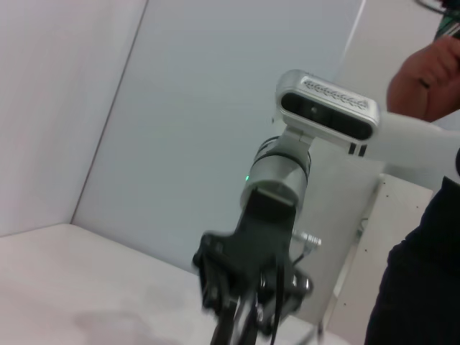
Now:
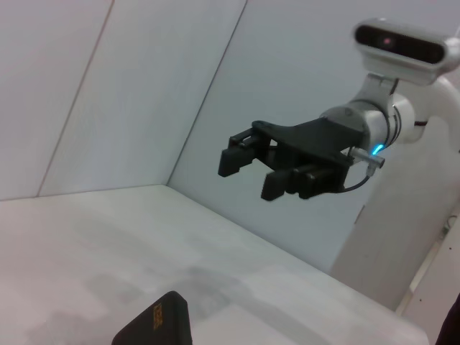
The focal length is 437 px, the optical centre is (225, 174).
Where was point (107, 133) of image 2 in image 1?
out of view
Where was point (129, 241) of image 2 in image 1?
[20, 296]
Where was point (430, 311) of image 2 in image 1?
[354, 313]
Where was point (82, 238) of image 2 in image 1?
out of view
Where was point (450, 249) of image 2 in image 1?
[365, 250]
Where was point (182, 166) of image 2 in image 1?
[87, 200]
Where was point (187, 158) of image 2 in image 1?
[91, 191]
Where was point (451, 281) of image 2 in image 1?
[370, 281]
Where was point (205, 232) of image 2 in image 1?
[116, 271]
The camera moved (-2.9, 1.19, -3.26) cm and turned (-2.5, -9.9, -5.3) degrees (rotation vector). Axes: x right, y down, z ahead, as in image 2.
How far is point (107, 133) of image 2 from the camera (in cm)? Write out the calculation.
Same point in image 1: out of view, so can't triangulate
Estimated depth ≈ 64.9 cm
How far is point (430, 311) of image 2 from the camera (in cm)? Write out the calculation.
Same point in image 1: (354, 313)
Lens distortion: small
Corrected for the turn = (354, 313) rotated by (2.5, 9.9, 5.3) degrees = (425, 316)
Parallax in x = 425 - 430 = -5 px, too small to triangulate
Estimated depth ≈ 175.6 cm
